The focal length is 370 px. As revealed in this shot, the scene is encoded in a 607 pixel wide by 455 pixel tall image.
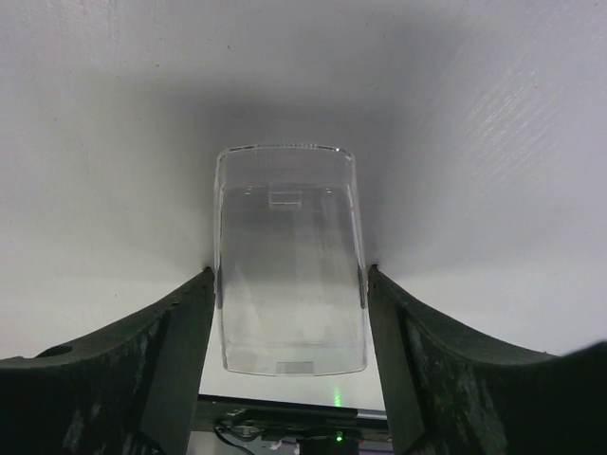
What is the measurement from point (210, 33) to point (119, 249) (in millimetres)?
90

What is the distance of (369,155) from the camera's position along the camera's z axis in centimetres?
10.1

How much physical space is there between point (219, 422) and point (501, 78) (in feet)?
1.295

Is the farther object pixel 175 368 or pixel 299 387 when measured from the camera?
pixel 299 387

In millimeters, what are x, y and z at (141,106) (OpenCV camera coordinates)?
(-39, -29, 88)

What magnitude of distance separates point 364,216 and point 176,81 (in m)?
0.068

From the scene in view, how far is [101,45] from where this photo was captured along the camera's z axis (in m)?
0.076

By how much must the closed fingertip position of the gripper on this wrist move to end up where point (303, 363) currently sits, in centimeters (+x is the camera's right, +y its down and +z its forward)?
(0.5, 3.7, 0.7)

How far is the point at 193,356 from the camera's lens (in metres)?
0.118

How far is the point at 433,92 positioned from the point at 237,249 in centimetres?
7.5

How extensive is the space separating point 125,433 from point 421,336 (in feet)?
0.214

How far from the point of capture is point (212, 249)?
135 millimetres

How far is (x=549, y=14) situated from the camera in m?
0.073

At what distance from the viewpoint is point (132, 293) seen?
0.527 feet

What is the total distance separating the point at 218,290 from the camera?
140 mm

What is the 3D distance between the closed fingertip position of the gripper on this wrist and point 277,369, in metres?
0.041

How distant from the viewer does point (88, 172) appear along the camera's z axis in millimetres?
104

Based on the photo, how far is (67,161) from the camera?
10.1 cm

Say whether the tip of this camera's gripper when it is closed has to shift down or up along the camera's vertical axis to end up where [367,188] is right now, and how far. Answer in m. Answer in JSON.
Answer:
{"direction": "up", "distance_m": 0.032}

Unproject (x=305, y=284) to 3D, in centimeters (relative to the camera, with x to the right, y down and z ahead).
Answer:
(0.0, 2.0, 13.2)

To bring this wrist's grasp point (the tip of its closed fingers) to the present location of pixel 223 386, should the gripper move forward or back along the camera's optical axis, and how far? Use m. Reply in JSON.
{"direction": "forward", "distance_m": 0.127}

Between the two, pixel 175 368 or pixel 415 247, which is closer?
pixel 175 368

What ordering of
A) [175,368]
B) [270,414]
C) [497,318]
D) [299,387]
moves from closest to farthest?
[175,368]
[497,318]
[299,387]
[270,414]

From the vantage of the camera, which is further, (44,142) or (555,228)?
(555,228)

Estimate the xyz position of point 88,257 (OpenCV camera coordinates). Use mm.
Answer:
(-81, 10, 138)

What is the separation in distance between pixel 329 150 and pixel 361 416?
0.347 meters

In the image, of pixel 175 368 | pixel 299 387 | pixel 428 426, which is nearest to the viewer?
pixel 428 426
